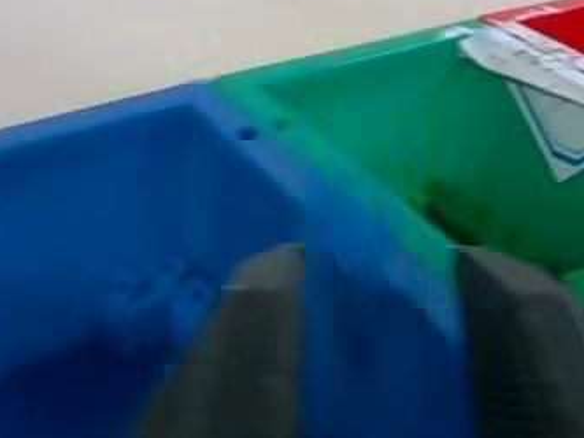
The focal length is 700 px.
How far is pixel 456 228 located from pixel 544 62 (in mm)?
70

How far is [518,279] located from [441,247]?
0.241 ft

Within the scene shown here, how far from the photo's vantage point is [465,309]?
0.289 ft

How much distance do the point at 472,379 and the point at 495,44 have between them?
0.20m

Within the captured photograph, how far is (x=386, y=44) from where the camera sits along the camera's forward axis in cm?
24.4

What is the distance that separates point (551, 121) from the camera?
0.25 metres

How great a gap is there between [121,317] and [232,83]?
7.7 centimetres

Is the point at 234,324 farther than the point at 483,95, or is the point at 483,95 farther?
the point at 483,95

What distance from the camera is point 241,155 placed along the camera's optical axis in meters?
0.18

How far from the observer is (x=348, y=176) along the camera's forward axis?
172mm

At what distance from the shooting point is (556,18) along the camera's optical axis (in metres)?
0.28

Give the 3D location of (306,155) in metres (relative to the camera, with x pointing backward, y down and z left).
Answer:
(-0.180, -0.017, -0.004)

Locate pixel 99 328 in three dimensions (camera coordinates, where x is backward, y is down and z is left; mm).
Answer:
(-213, 33, 58)

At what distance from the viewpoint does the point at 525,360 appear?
2.62 inches

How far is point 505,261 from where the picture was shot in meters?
0.09

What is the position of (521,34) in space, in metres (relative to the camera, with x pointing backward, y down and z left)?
(-0.260, -0.071, -0.088)

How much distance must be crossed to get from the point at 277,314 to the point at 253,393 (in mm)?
12

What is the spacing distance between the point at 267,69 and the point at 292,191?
0.216 feet

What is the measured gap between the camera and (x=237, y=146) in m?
0.18
